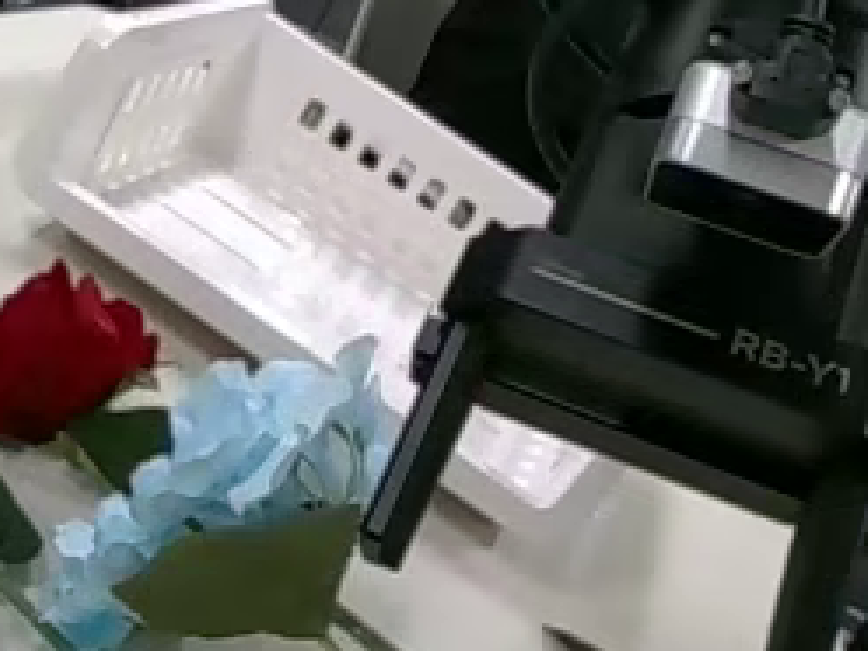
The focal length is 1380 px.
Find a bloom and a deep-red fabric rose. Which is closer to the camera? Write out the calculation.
Bloom: pixel (236, 442), depth ≈ 45.9 cm
Deep-red fabric rose: pixel (54, 351), depth ≈ 57.2 cm
Comparison: 45.9 < 57.2
Answer: bloom
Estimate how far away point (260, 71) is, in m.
0.960
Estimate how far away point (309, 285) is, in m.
0.882
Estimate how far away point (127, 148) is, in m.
0.841
